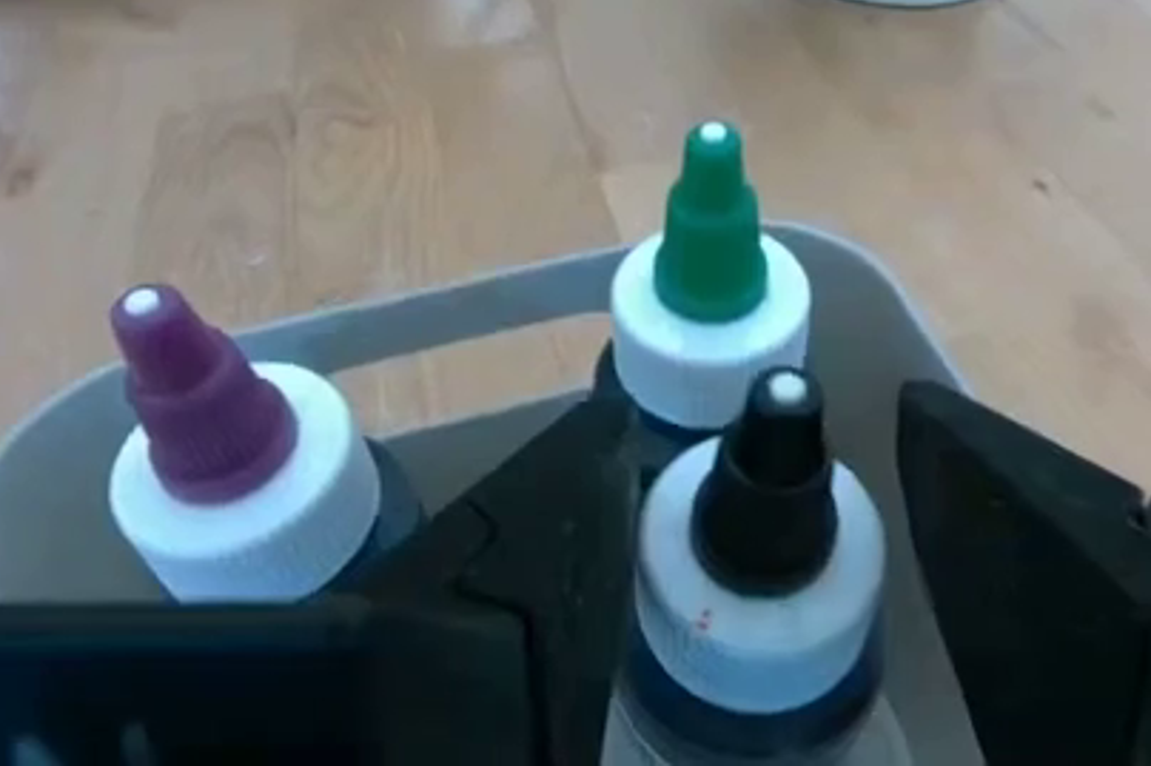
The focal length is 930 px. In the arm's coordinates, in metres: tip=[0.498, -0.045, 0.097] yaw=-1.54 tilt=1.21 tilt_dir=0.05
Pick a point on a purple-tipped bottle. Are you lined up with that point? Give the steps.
Purple-tipped bottle: pixel (263, 499)
Spot straight below the gripper: (758, 751)
Gap right in the picture ≈ -0.055 m
Gap up in the picture ≈ -0.013 m (measured in the arm's xy plane; from this camera angle, the point appears above the landing spot)
Picture right, in the arm's axes = (cos(yaw), sin(yaw)) = (cos(-1.54), sin(-1.54)) = (0.031, -1.000)
Picture up, in the arm's axes = (-sin(yaw), cos(yaw)) = (1.000, 0.031)
Move = gap right · picture right + gap up · picture up = -0.055 · (0.031, -1.000) + (-0.013) · (1.000, 0.031) = (-0.015, 0.055) m
Goal = tip + move = (0.498, -0.045) + (-0.015, 0.055) = (0.483, 0.010) m
Distance to move = √((-0.015)² + 0.055²) = 0.057 m
Lined up (within 0.02 m)? 0.057 ≥ 0.02, so no
